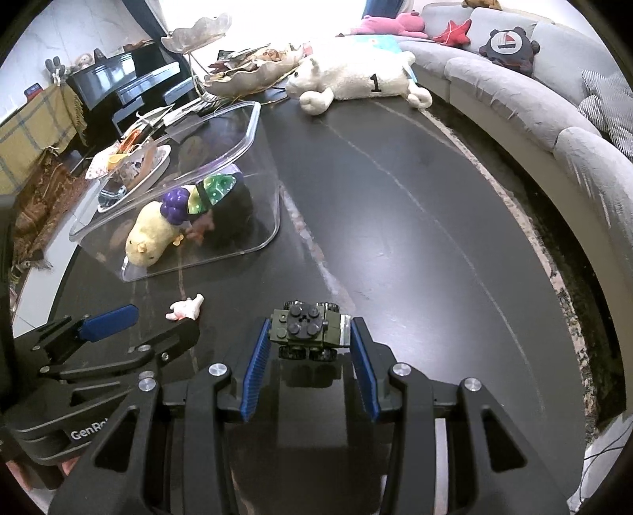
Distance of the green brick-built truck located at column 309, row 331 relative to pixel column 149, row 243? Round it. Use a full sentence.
Taking depth into account, pixel column 149, row 243 and the green brick-built truck located at column 309, row 331 are 21 centimetres apart.

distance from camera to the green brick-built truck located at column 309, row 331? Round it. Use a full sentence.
In camera coordinates, the green brick-built truck located at column 309, row 331 has a depth of 10 centimetres.

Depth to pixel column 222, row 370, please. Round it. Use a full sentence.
The distance from the camera to pixel column 222, row 370 is 7 centimetres.

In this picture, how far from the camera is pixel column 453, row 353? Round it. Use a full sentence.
In camera coordinates, pixel column 453, row 353 has a depth of 13 centimetres.

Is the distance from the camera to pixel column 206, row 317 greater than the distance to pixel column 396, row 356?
yep

